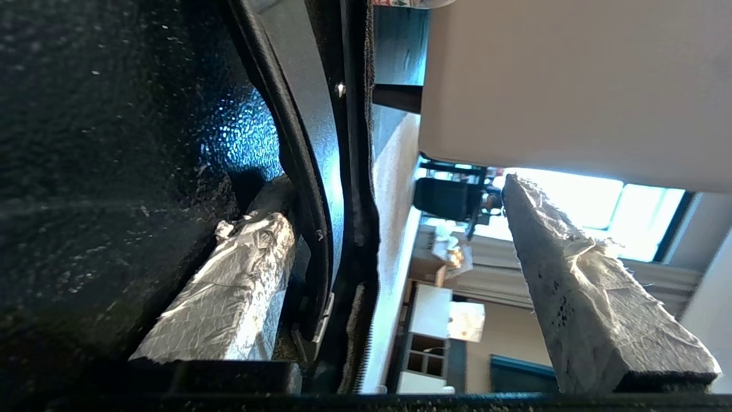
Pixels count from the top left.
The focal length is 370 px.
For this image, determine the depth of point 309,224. roughly 14.5 cm
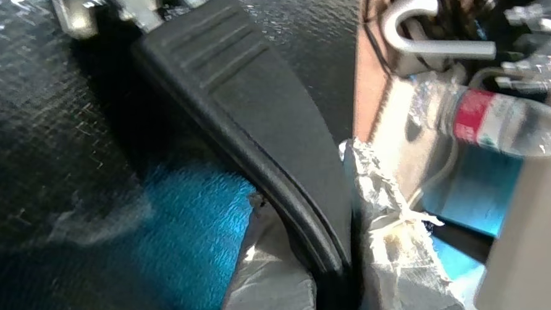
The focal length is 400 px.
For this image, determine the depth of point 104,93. roughly 22.1 cm
